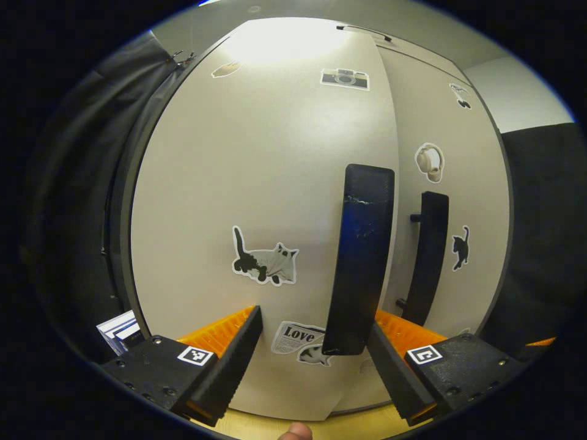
the spot at pixel 228,181 distance to camera ... 14.8cm
the cat sticker located at 264,263 distance to camera ... 14.3cm
the spot at pixel 247,228 distance to camera ... 14.5cm
the spot at pixel 326,111 distance to camera ... 14.5cm
the spot at pixel 354,264 distance to camera ... 10.0cm
the spot at pixel 313,197 distance to camera ... 14.2cm
point-to-point distance the cat sticker located at 264,263–the spot at pixel 313,197 ... 6.7cm
real distance the spot at pixel 313,355 to the spot at pixel 247,228 ... 14.1cm
